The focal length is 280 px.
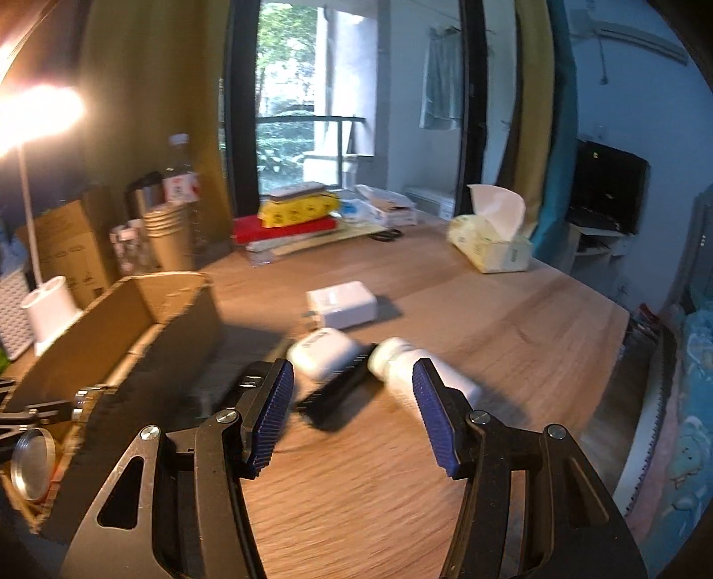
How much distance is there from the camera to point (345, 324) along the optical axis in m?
0.266

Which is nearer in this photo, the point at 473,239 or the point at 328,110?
the point at 473,239

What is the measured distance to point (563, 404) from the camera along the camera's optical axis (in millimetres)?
168

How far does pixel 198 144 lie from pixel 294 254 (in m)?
0.263

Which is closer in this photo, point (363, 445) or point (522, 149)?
point (363, 445)

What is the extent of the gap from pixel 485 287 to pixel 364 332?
18.1 centimetres

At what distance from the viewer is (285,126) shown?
2.193 meters

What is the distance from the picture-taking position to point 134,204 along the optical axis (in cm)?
34.8

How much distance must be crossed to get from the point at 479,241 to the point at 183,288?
0.376m

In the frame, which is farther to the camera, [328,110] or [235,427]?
[328,110]

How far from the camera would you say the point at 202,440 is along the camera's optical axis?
61 mm

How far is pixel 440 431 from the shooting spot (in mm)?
74

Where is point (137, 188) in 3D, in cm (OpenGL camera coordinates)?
(-36.2, 17.4, -33.7)

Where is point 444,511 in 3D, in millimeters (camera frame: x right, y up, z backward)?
(56, -132, -118)

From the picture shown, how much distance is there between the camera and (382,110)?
1.912 meters

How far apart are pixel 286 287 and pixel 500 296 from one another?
0.273 m

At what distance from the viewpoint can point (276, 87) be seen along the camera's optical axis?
2.057 metres
